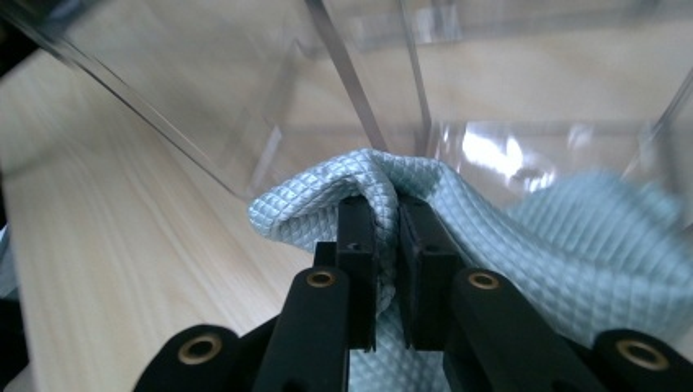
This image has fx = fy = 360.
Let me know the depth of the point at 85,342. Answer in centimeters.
Looks like 15.8 cm.
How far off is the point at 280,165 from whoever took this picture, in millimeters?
Approximately 173 mm.
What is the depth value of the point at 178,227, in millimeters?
It's about 174 mm away.
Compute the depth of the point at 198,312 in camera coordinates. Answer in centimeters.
Approximately 14.7 cm.
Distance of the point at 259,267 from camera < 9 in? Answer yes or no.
Yes
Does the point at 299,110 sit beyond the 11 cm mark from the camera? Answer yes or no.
Yes
